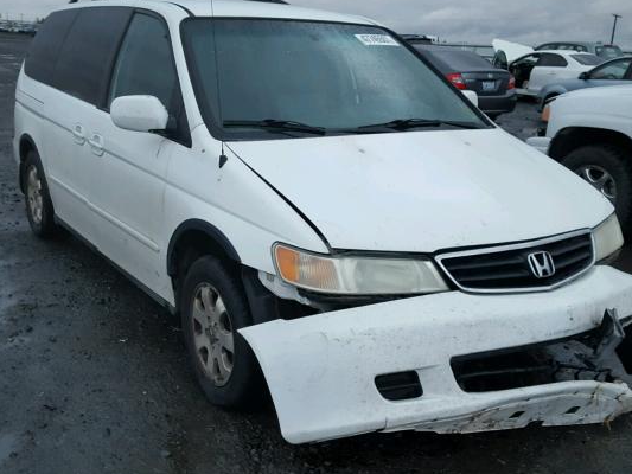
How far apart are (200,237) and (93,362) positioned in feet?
3.48

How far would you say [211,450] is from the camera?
10.2 feet

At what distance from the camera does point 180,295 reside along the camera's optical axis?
11.6 feet

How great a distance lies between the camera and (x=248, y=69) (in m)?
3.72

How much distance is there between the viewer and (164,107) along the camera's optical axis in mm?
3635

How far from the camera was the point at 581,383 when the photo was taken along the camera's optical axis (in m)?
2.77

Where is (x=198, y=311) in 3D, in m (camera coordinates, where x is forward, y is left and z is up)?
(3.42, 0.53, -0.34)

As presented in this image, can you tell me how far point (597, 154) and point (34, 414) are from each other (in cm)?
487

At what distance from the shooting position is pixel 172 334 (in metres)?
4.26

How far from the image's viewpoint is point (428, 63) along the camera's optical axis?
4518 mm

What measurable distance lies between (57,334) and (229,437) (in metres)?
1.54

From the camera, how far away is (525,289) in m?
2.84

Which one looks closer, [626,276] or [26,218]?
[626,276]

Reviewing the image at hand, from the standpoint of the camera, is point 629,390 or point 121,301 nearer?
point 629,390

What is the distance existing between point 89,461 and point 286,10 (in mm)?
2681

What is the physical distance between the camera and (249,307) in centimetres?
302

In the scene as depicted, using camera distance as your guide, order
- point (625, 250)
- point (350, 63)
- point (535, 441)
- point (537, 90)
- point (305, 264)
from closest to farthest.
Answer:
point (305, 264) < point (535, 441) < point (350, 63) < point (625, 250) < point (537, 90)

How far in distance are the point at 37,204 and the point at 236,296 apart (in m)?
3.35

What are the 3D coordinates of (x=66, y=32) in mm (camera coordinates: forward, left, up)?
(5365, 1767, 1451)

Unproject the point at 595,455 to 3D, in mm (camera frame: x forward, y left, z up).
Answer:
(3134, -1166, -912)

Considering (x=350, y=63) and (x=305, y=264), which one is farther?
(x=350, y=63)

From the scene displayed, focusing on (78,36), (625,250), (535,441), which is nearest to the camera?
(535,441)

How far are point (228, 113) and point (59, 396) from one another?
5.07ft
